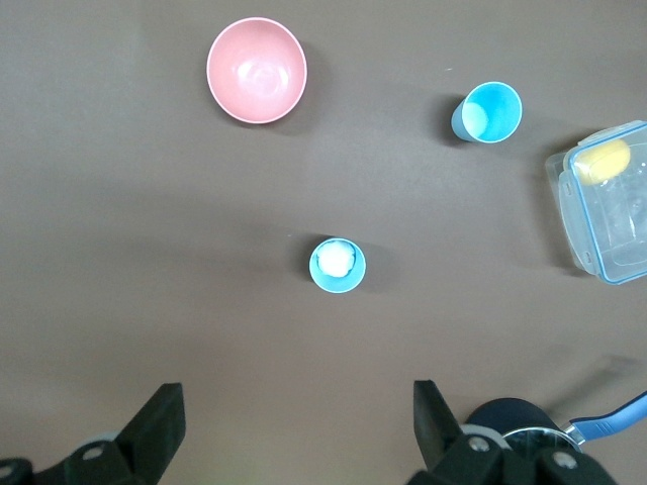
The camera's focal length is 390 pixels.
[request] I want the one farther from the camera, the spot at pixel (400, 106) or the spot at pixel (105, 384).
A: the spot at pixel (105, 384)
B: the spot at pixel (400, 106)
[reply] A
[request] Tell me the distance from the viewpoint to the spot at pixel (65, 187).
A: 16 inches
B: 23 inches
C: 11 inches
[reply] B
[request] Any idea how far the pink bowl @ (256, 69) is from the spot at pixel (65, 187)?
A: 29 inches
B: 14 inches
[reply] B
